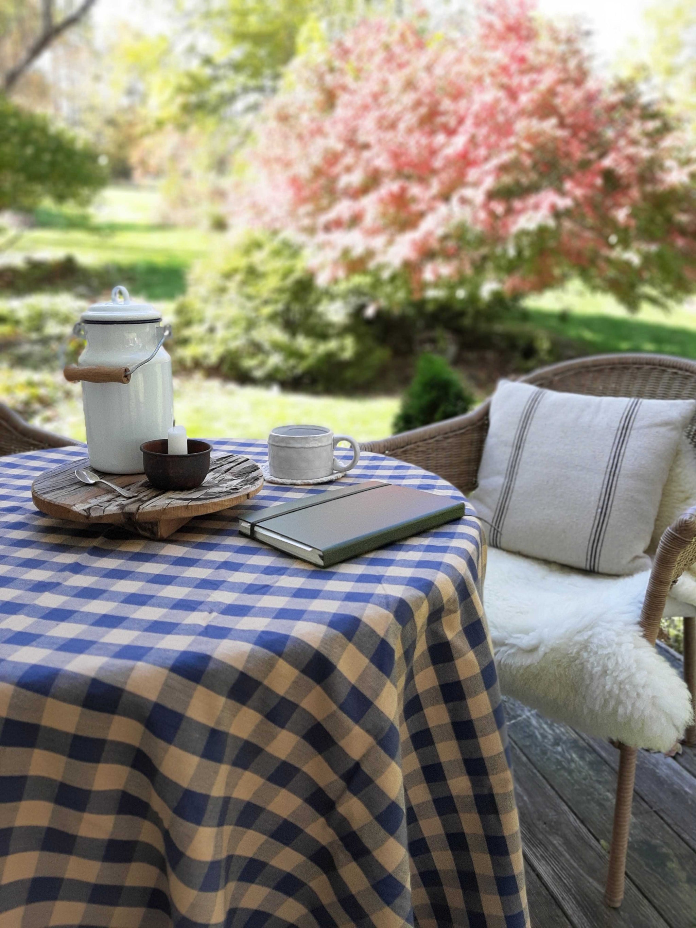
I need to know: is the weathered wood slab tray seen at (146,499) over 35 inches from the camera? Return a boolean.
True

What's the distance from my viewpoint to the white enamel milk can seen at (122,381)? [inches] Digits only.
53.3

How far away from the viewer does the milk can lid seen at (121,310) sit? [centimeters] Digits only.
138.7

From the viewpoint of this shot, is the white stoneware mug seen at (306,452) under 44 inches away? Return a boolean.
False

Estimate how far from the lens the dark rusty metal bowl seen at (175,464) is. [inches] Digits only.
52.5

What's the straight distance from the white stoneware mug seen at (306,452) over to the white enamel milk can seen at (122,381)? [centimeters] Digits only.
28.3

